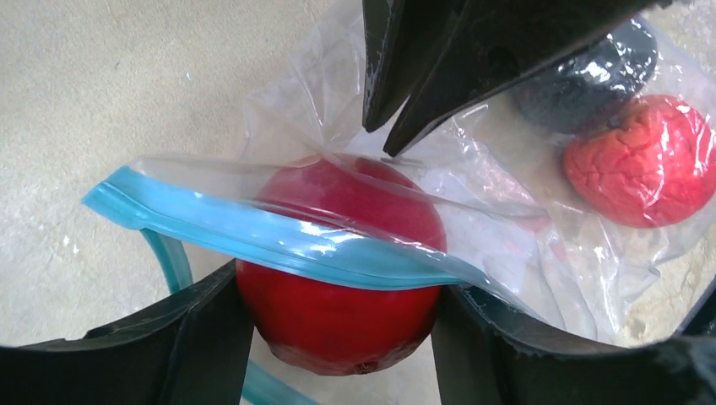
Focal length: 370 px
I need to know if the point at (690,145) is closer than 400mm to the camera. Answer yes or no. yes
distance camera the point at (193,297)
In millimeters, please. Looks like 91mm.
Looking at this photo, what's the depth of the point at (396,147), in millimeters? It's roughly 131mm from the lens.
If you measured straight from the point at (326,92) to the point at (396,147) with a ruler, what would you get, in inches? About 2.9in, straight-line.
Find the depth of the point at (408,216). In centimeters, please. That's 10.3cm.
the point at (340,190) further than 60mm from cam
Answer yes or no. yes
